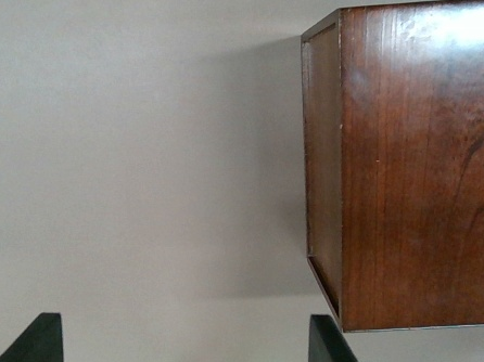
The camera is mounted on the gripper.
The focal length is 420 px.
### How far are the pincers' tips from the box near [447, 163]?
36.9 centimeters

